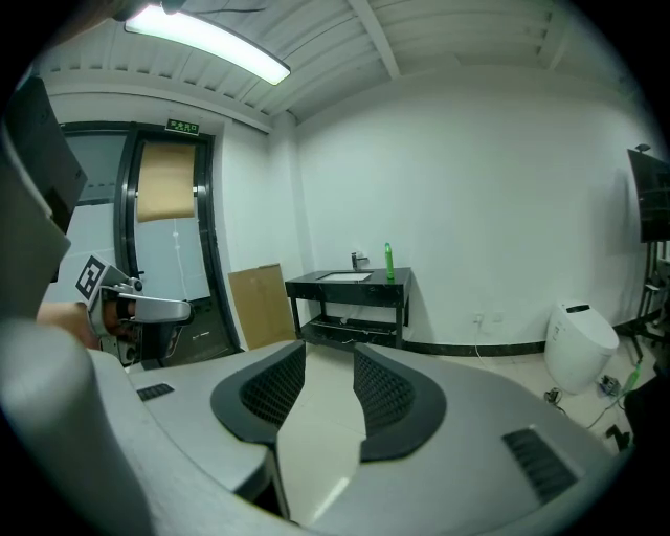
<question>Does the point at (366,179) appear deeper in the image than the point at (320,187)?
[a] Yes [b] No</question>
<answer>b</answer>
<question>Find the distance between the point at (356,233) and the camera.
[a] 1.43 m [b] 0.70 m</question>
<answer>a</answer>
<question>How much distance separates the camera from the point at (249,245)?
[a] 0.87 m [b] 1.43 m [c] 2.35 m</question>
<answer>b</answer>
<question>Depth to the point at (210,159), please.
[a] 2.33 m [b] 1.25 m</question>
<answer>b</answer>
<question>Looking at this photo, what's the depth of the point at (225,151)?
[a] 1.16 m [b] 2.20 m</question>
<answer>a</answer>
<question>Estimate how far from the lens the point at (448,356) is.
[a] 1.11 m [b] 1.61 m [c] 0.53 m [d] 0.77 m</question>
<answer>a</answer>
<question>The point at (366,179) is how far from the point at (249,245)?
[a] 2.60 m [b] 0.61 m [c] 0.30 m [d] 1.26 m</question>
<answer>d</answer>
